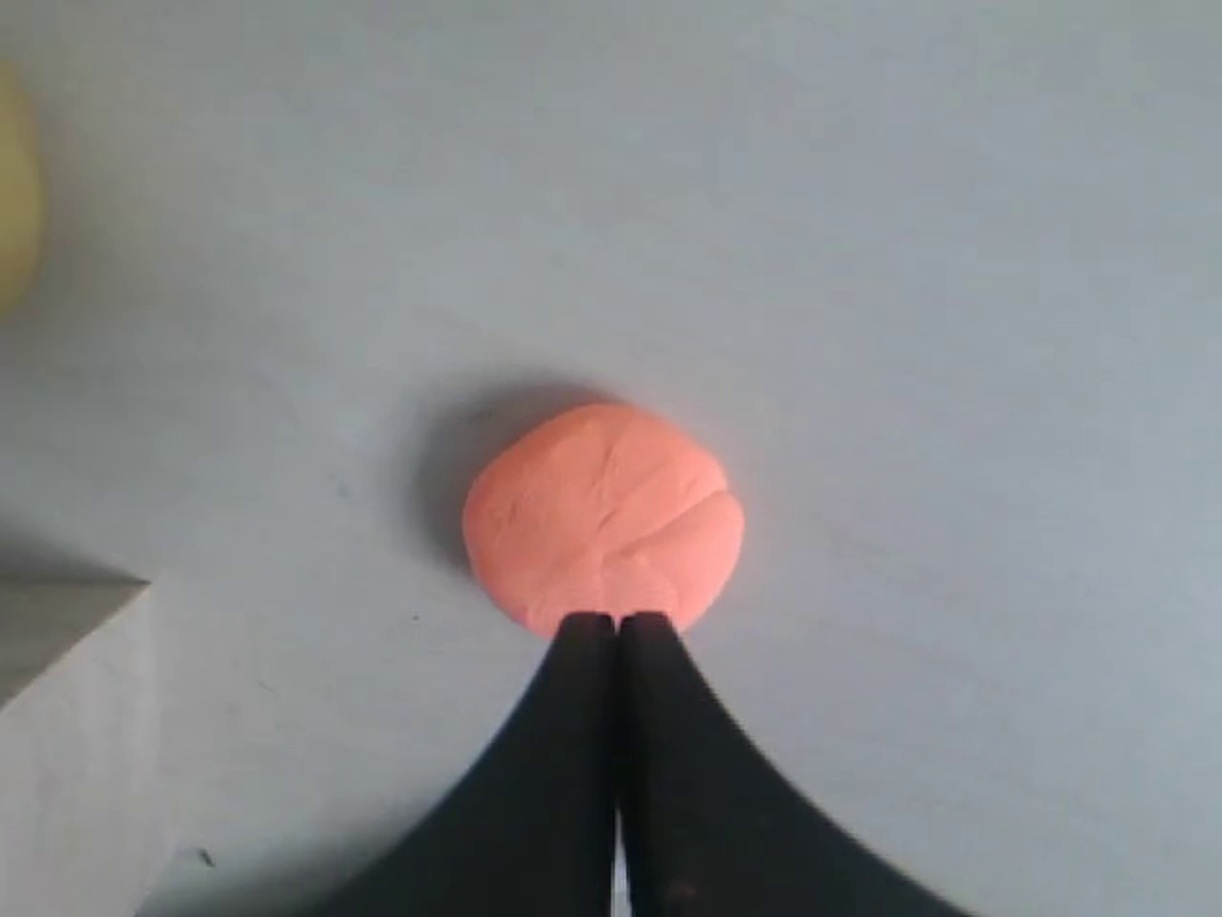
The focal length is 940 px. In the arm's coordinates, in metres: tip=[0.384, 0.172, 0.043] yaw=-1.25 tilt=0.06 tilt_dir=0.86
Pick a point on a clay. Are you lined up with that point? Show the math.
Clay: at (608, 514)
Going straight down, the gripper lands at: (622, 520)
Gap right in the picture ≈ -0.003 m
Gap up in the picture ≈ 0.001 m
Picture right, in the arm's axes = (cos(yaw), sin(yaw)) = (cos(-1.25), sin(-1.25)) = (0.315, -0.949)
Picture up, in the arm's axes = (-sin(yaw), cos(yaw)) = (0.949, 0.315)
Move = gap right × picture right + gap up × picture up = -0.003 × (0.315, -0.949) + 0.001 × (0.949, 0.315) = (0.000, 0.003) m
Goal = tip + move = (0.384, 0.172) + (0.000, 0.003) = (0.384, 0.175) m
Length of the move = √(0.000² + 0.003²) = 0.003 m
Lined up (within 0.02 m)? 0.003 < 0.02, so yes
